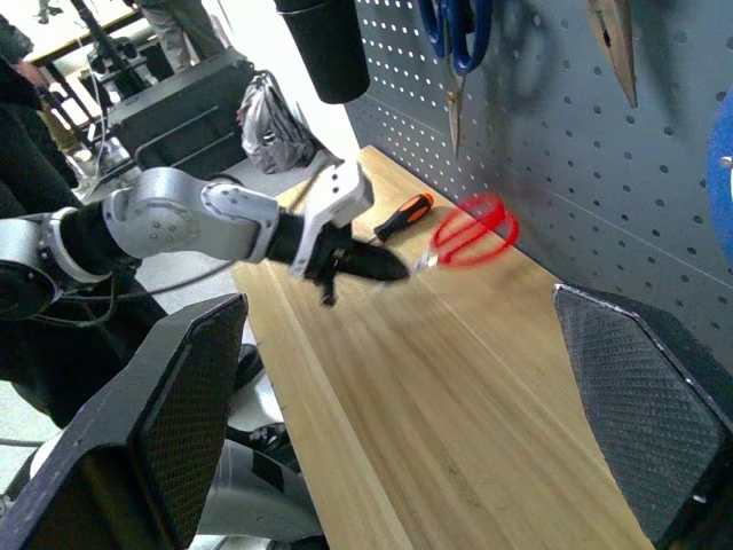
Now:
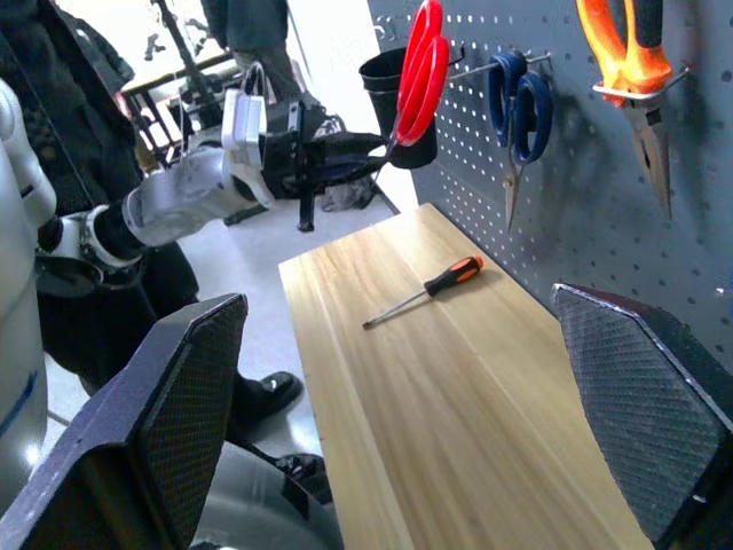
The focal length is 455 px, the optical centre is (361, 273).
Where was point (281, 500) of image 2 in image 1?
[251, 477]
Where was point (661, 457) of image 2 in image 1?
on the gripper
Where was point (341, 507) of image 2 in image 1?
[311, 477]
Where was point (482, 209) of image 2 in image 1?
[426, 141]
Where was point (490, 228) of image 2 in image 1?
[437, 161]
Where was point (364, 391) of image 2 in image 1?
[322, 351]
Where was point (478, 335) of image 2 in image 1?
[436, 275]
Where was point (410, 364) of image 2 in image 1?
[368, 316]
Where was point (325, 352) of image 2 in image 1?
[276, 316]
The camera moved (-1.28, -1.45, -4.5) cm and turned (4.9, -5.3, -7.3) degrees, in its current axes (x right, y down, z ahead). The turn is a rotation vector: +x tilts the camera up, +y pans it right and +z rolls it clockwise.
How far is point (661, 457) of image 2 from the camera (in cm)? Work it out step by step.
Same point in image 1: it moves with the camera, so can't triangulate
Estimated depth ≈ 6.8 cm
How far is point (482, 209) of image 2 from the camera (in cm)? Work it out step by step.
Same point in image 1: (426, 141)
Lens distortion: small
With the camera's turn undone = (426, 141) rotated by (-4.9, 5.3, 7.3) degrees = (482, 192)
Parallax in y = 192 - 209 = -17 px
Pixels from centre = 192 - 273 = -81 px
Depth = (focal length · move down - pixels from centre · move ahead) / parallax = (455 · (-1.45) - (-81) · (-4.5)) / (-17) = (-659.75 - 364.5) / (-17) = -1024.25 / (-17) = 60.2 cm
